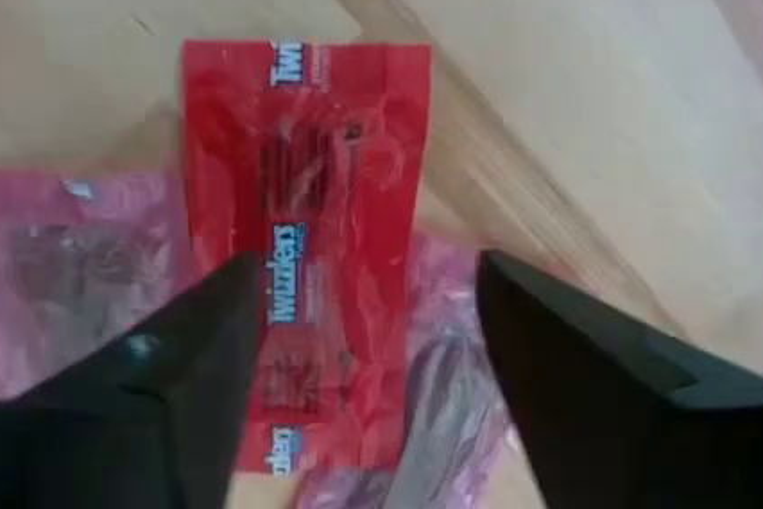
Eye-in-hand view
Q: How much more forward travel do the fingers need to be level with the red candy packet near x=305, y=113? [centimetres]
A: 2.6
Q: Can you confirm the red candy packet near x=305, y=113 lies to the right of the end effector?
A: no
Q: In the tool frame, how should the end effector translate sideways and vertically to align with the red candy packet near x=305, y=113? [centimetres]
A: left 1.6, then up 2.6
